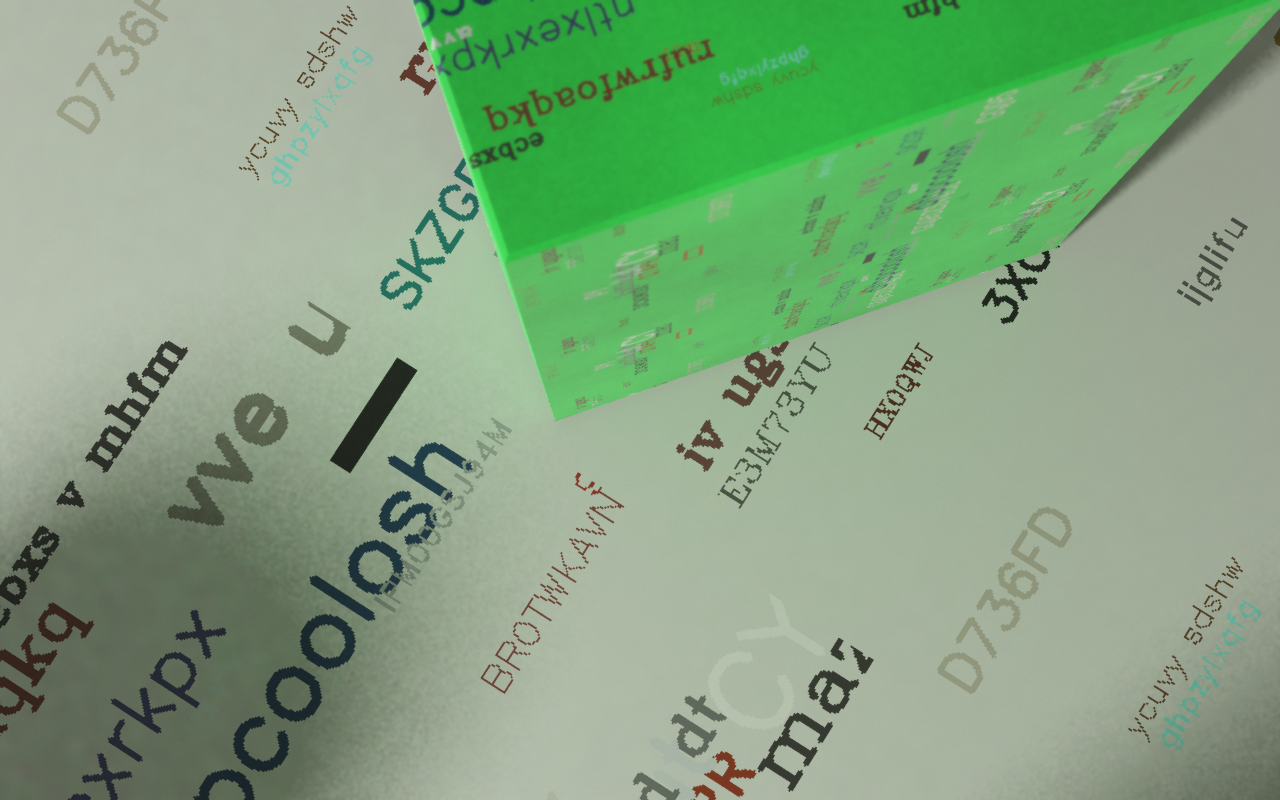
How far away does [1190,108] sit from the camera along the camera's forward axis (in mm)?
412

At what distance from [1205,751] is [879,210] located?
0.467 feet

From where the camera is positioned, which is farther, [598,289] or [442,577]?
[442,577]

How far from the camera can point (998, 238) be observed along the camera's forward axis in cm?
37.2

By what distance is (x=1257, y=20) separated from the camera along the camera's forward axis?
0.878 ft

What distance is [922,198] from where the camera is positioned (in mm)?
309

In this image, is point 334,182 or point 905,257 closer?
point 905,257

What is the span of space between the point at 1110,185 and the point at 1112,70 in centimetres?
9.2

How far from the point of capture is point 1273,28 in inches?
16.31

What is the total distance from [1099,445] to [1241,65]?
0.242 feet

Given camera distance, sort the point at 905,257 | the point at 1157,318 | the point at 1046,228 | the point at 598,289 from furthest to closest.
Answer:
the point at 1157,318 → the point at 1046,228 → the point at 905,257 → the point at 598,289

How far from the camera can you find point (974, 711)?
39.9 centimetres

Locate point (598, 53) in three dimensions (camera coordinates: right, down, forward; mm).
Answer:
(-5, -39, 258)

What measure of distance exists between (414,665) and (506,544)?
2.6 centimetres

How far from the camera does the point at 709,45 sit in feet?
0.846

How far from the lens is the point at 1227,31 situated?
0.879 feet

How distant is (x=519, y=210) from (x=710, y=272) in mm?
57

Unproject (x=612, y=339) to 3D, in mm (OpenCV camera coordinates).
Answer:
(-4, -9, 336)

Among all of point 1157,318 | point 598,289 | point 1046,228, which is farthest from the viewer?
point 1157,318

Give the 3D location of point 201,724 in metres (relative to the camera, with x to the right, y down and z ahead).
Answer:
(-0.076, 0.056, 0.399)

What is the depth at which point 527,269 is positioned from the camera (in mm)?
263

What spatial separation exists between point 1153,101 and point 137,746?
0.209 metres
